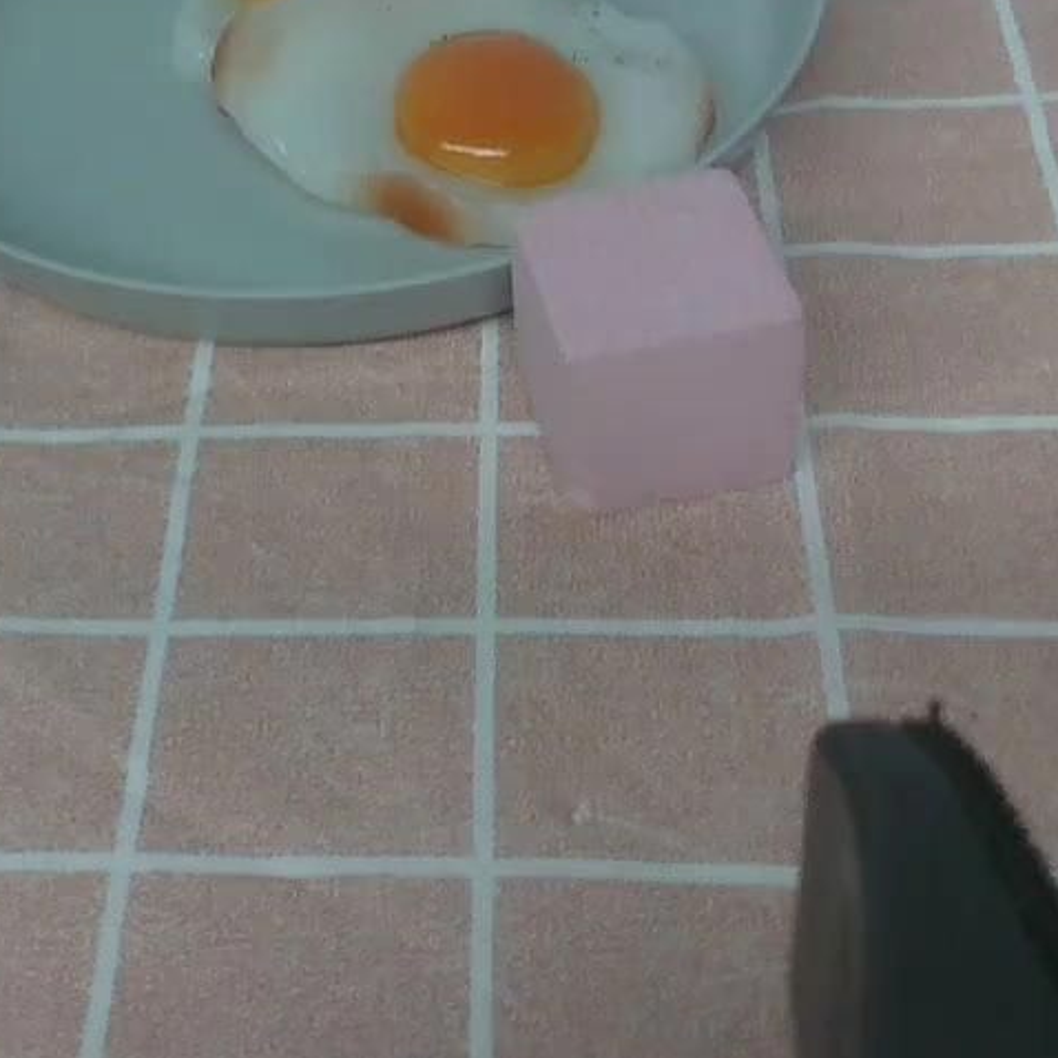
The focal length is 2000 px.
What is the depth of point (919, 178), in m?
0.35
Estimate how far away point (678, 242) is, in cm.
29.2
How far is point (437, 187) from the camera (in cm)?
34.2
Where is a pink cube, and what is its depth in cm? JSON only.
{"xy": [660, 310], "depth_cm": 28.2}
